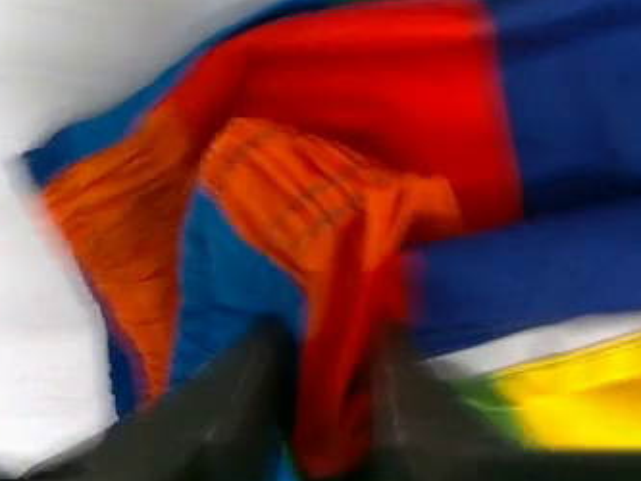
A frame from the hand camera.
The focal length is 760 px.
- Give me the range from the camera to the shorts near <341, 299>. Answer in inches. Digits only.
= 5
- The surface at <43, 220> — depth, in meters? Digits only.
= 0.19
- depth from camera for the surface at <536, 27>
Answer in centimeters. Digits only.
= 15
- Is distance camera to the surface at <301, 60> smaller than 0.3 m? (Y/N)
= Y
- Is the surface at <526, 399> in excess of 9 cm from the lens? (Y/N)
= Y
